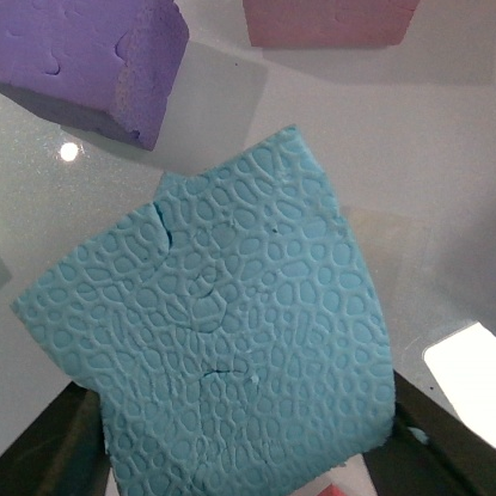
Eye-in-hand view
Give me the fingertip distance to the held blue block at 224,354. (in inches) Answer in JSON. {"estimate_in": 0.8}
